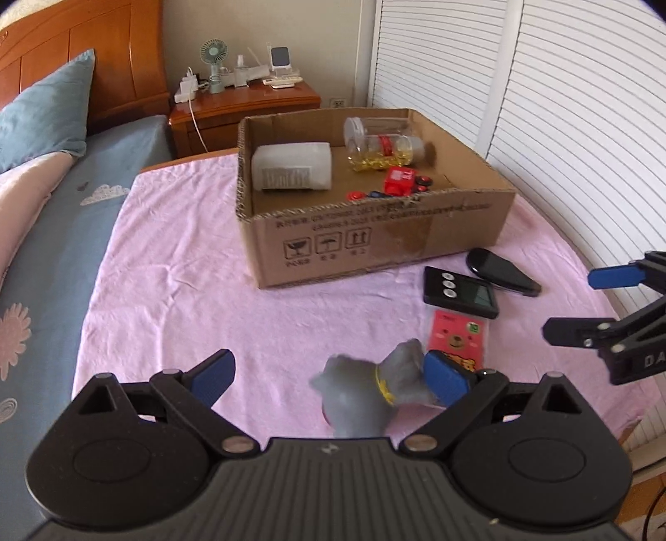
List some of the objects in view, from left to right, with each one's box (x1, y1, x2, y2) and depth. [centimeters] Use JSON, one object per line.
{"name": "bed", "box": [73, 152, 659, 444], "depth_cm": 25.9}
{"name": "wooden nightstand", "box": [169, 81, 321, 158], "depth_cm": 78.6}
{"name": "green desk fan", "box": [200, 39, 228, 94], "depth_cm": 79.0}
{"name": "cardboard box", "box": [236, 108, 515, 288], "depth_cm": 22.1}
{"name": "clear plastic jar", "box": [344, 117, 412, 148], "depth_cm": 37.4}
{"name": "clear plastic jar", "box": [348, 135, 425, 171], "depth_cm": 34.6}
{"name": "red toy", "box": [384, 166, 416, 196], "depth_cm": 30.0}
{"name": "black electronic timer", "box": [423, 266, 499, 319], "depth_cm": 24.7}
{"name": "red bear packet", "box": [428, 310, 487, 371], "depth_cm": 22.3}

